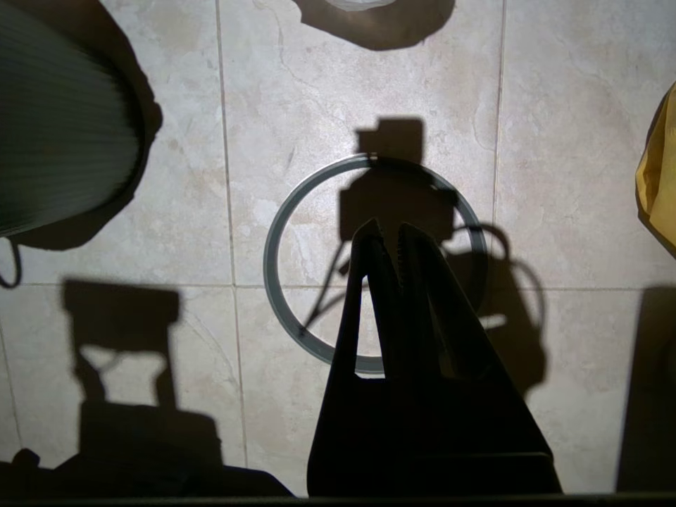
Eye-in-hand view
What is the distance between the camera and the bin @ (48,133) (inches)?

It's roughly 15.1 in from the lens.

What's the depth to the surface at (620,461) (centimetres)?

Around 55.5 cm.

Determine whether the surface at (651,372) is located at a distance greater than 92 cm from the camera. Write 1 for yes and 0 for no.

0

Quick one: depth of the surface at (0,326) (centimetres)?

59.9 cm from the camera.

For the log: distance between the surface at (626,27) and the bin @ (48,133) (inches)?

roughly 22.1 in

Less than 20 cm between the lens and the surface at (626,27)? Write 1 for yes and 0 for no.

0

